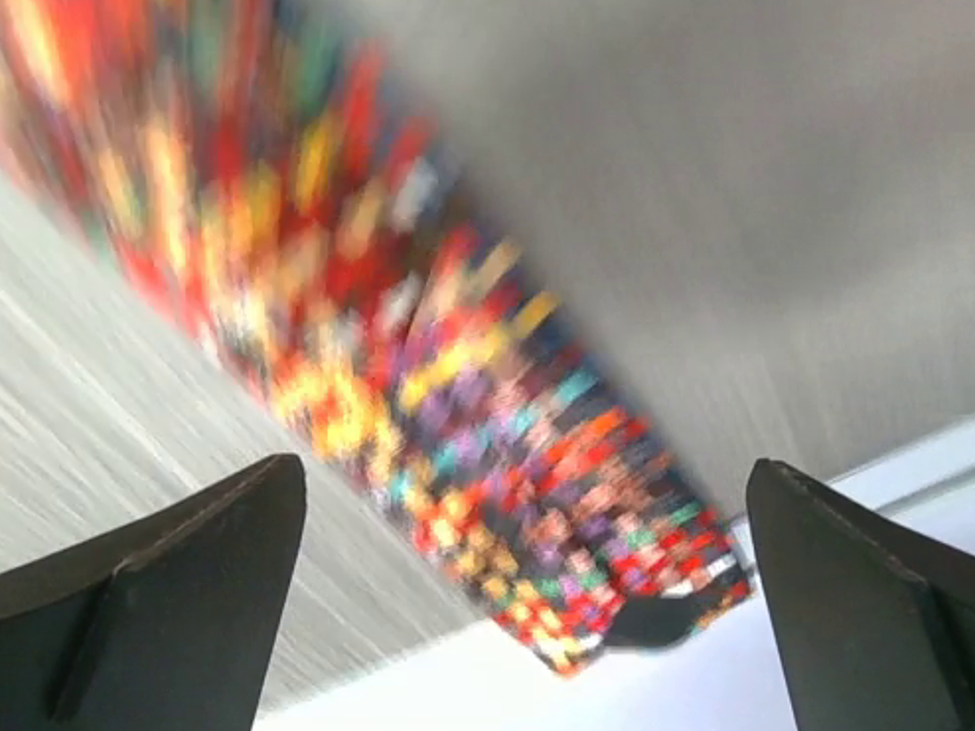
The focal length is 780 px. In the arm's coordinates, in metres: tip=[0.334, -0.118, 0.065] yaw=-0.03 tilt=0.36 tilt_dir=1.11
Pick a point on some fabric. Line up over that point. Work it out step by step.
Fabric: at (227, 143)
Spot straight below the gripper: (491, 344)
Error right in the picture ≈ -0.055 m
Error up in the picture ≈ 0.052 m
Picture right, in the arm's axes = (cos(yaw), sin(yaw)) = (cos(-0.03), sin(-0.03)) = (1.000, -0.030)
Picture up, in the arm's axes = (-sin(yaw), cos(yaw)) = (0.030, 1.000)
Move = error right * picture right + error up * picture up = -0.055 * (1.000, -0.030) + 0.052 * (0.030, 1.000) = (-0.053, 0.054) m
New position = tip + move = (0.334, -0.118) + (-0.053, 0.054) = (0.281, -0.064) m
Length of the move = sqrt((-0.053)^2 + 0.054^2) = 0.076 m
Already lined up (within 0.02 m)? 0.076 >= 0.02, so no
